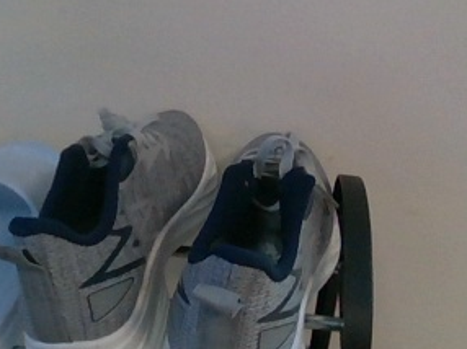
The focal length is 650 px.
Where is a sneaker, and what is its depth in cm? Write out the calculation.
Pixel: (235, 317)
Endpoints: (183, 269), (303, 304)
Apparent size = sqrt((303 - 183)^2 + (304 - 269)^2) = 125 px
True size ≈ 6.6 cm
Distance = focal length * true size / apparent size = 650 * 6.6 / 125 = 34.3 cm
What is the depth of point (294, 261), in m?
0.338
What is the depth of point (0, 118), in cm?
56.2
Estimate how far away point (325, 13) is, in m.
0.474
